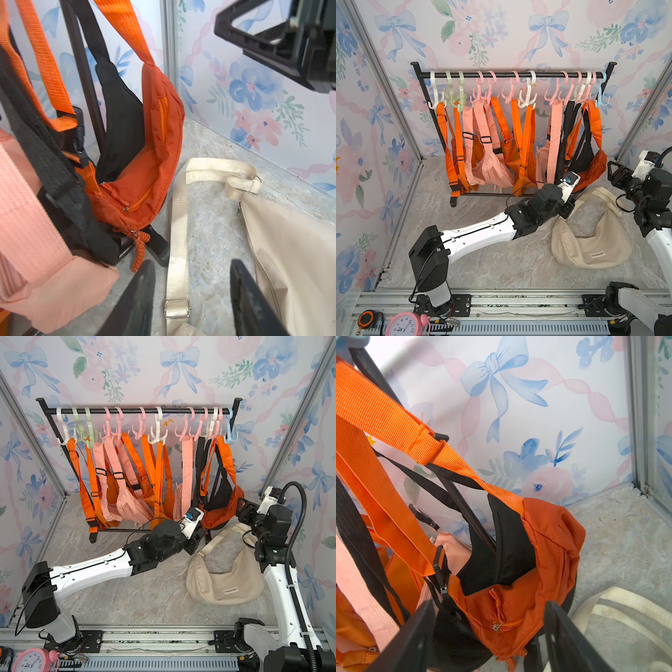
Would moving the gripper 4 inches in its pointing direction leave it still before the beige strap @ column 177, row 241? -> yes
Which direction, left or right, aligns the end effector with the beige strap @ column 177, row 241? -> left
